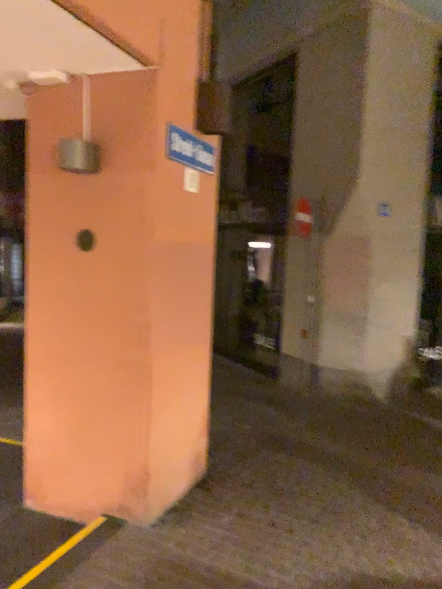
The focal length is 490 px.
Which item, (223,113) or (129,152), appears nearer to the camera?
(129,152)

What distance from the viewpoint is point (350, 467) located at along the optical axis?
14.1 ft

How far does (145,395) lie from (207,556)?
968 millimetres

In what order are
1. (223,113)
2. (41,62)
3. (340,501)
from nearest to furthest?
(41,62)
(223,113)
(340,501)

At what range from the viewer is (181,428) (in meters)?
3.38

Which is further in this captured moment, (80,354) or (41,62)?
(80,354)

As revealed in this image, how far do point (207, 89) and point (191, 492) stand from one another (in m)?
2.80

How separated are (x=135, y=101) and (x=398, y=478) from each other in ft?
11.8

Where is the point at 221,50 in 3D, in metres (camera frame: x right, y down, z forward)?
(0.01, -1.65, 3.43)

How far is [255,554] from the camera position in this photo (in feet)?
9.39

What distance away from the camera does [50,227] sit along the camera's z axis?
10.6 ft

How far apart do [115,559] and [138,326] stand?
1.27m

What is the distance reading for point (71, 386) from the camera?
3.22 meters

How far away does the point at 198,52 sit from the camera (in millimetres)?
3072

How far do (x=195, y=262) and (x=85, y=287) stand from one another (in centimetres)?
75

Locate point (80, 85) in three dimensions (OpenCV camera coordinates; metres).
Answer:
(-0.86, -1.25, 3.03)

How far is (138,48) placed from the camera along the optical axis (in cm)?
255

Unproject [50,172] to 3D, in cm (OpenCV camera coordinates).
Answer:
(-111, -75, 322)

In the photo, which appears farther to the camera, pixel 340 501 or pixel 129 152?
pixel 340 501

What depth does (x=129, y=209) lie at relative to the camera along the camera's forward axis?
2.97 metres

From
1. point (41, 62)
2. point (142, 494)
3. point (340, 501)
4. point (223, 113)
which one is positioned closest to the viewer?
point (41, 62)

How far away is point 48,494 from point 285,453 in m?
2.10

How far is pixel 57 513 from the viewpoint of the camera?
3.28 meters
